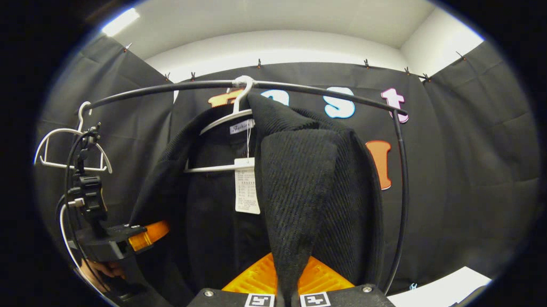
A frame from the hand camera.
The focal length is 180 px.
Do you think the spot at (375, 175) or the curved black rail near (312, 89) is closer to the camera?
the spot at (375, 175)

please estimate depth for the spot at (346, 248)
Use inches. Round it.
5 inches

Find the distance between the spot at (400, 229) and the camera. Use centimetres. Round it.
30 centimetres

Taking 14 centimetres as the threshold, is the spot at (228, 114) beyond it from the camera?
yes

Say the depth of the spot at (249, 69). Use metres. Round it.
1.13 metres

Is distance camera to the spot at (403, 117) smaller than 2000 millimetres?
yes

